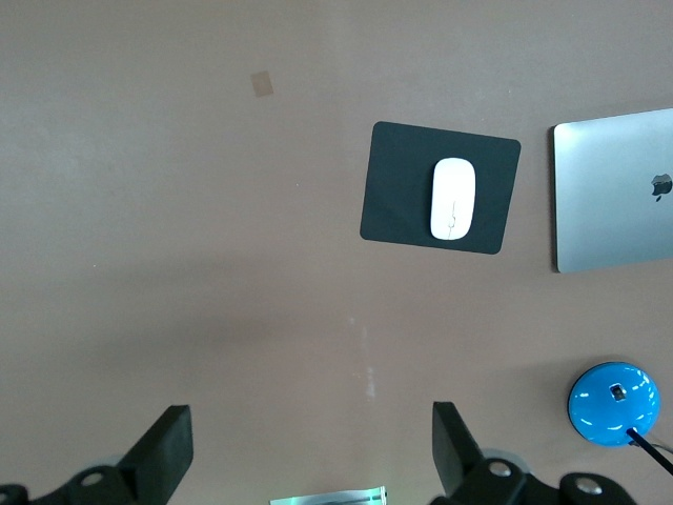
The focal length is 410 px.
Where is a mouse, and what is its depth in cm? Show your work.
Position in the image: (454, 179)
Opposite edges: (450, 238), (455, 158)
Apparent size = sqrt((455 - 450)^2 + (238 - 158)^2) = 80 px
True size ≈ 11.1 cm
Distance = focal length * true size / apparent size = 410 * 11.1 / 80 = 56.9 cm
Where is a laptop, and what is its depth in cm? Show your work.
Position in the image: (613, 162)
Opposite edges: (612, 117), (616, 265)
Apparent size = sqrt((616 - 612)^2 + (265 - 117)^2) = 148 px
True size ≈ 21.1 cm
Distance = focal length * true size / apparent size = 410 * 21.1 / 148 = 58.5 cm
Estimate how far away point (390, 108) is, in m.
0.546
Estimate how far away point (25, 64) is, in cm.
51.9
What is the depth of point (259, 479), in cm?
66.1
